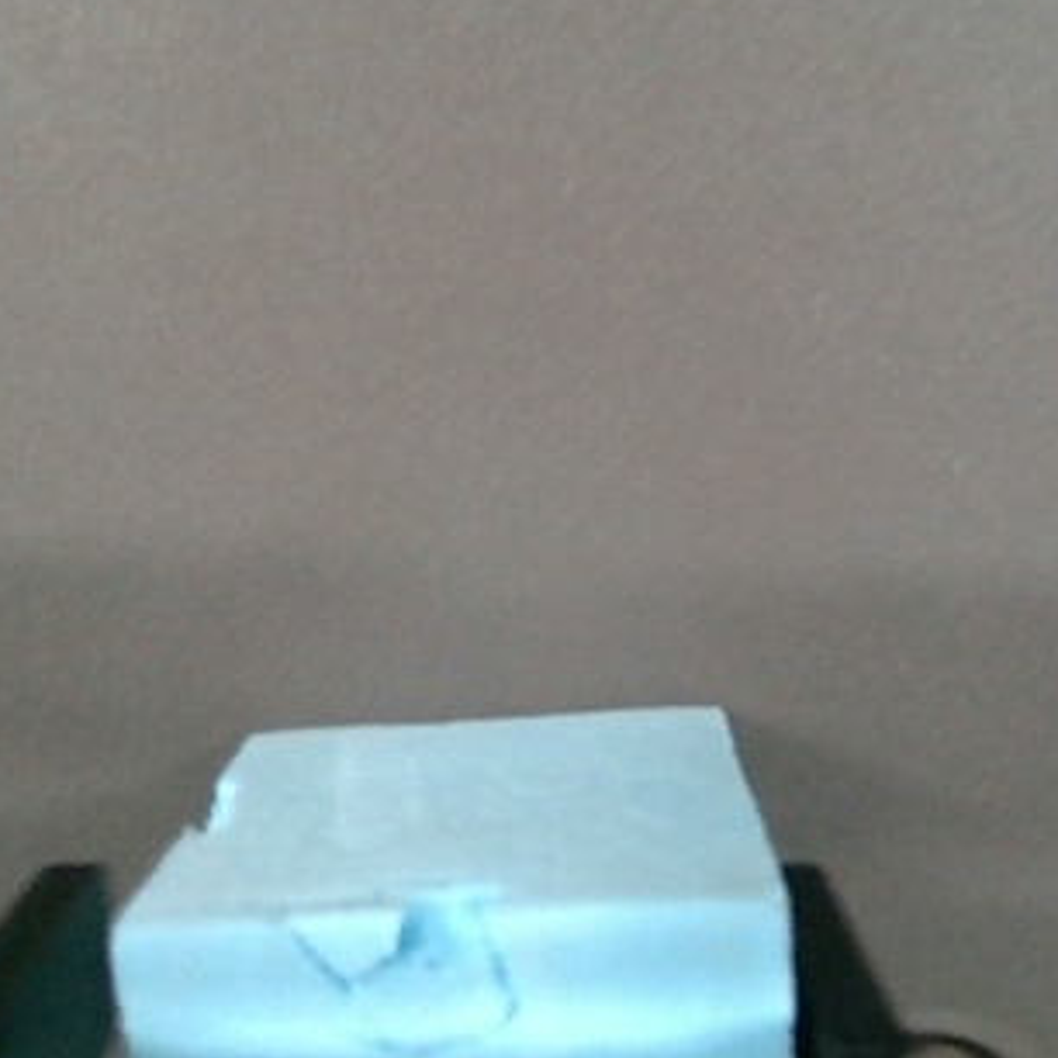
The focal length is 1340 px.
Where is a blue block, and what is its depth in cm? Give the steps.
Pixel: (458, 973)
Edge pixels: (125, 1026), (795, 987)
Size in the image = sqrt((795 - 125)**2 + (1026 - 987)**2) = 671 px
Actual size ~ 6.0 cm
Depth = focal length * actual size / size in the image = 1340 * 6.0 / 671 = 12.0 cm
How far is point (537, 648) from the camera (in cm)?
17.2
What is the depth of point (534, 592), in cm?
17.1
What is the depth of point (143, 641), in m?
0.17
